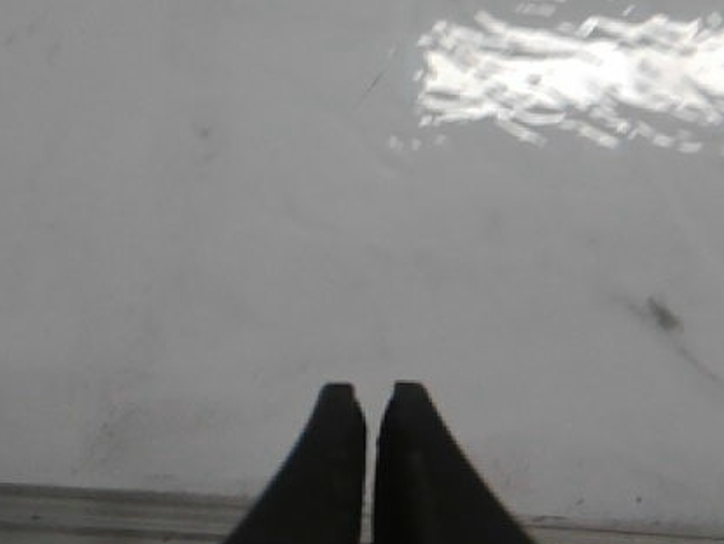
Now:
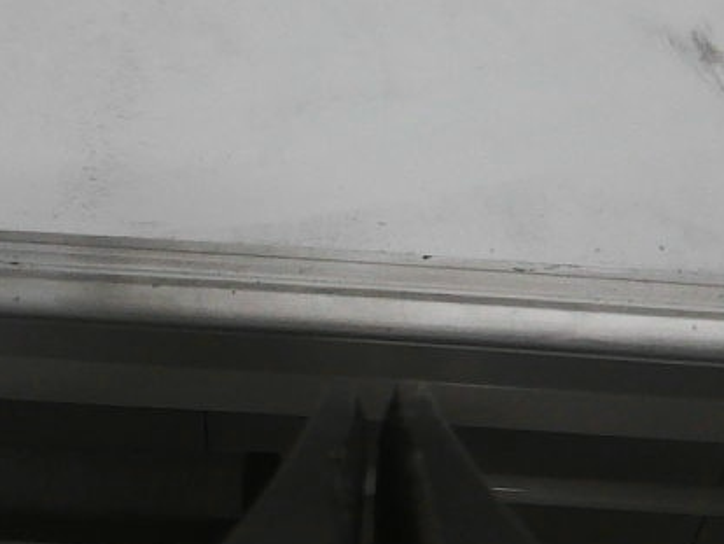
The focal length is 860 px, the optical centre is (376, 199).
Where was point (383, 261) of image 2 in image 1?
hidden
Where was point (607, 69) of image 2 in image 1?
[577, 331]
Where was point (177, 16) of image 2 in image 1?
[198, 286]
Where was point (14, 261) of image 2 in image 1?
[35, 516]
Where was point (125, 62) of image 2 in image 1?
[150, 326]
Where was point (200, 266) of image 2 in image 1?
[207, 520]
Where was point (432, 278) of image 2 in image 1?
hidden
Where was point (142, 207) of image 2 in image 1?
[157, 461]
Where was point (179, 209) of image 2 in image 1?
[191, 463]
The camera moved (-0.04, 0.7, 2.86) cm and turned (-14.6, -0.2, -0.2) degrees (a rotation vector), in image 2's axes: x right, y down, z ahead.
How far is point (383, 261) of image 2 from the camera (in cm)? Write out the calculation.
Same point in image 1: hidden, so can't triangulate
Depth by eye ~ 20.6 cm
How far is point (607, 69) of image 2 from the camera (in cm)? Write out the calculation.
Same point in image 1: (577, 331)
Lens distortion: small
Without the rotation = (577, 331) rotated by (14.6, 0.2, 0.2) degrees = (579, 111)
Parallax in y = 111 - 69 = 42 px
Pixels from centre = 111 - 199 = -88 px
Depth = (focal length * move down - pixels from centre * move ahead) / parallax = (860 * 0.7 - (-88) * 2.86) / 42 = (602 - (-251.68)) / 42 = 853.68 / 42 = 20.3 cm
